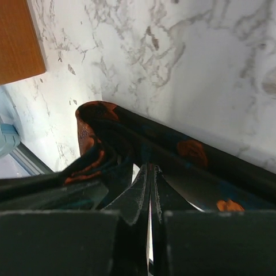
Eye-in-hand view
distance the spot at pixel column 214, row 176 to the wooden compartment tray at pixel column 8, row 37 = 20.5 centimetres
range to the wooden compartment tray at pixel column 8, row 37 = 20.1 centimetres
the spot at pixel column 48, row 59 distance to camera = 22.3 centimetres
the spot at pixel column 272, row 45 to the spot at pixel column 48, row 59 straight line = 20.0 centimetres
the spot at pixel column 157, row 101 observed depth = 14.4 centimetres
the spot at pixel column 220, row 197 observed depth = 11.7 centimetres
